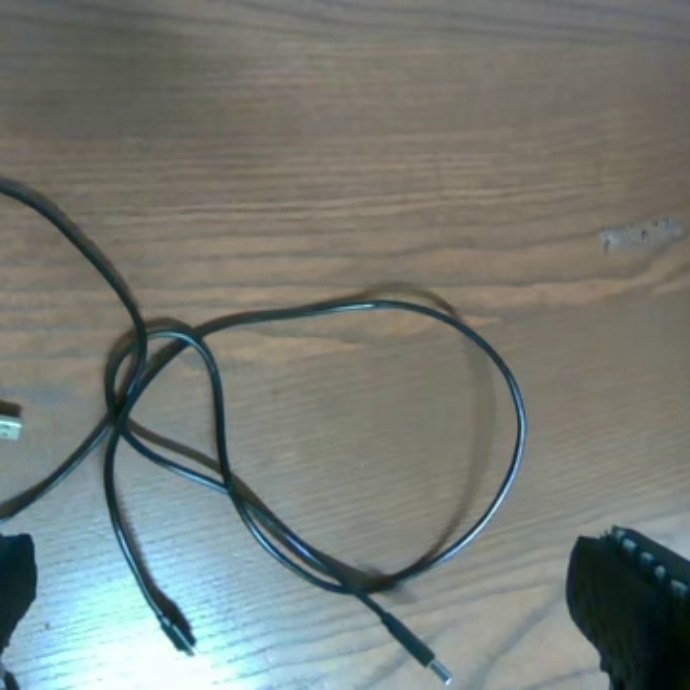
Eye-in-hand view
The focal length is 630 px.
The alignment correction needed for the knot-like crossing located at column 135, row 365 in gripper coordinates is 9.1 cm left and 8.1 cm down.
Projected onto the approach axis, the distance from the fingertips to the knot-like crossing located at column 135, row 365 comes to 21.9 cm.
